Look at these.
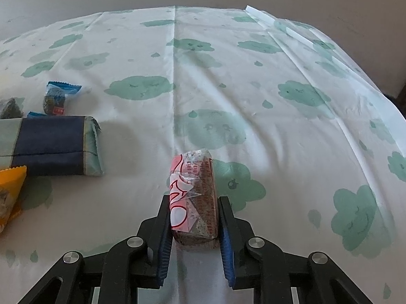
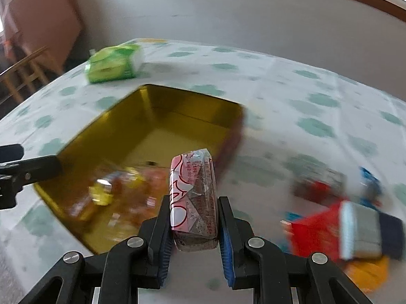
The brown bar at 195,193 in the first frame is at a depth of 10 centimetres.
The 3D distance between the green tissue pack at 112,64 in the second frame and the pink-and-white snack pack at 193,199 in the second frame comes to 46 centimetres.
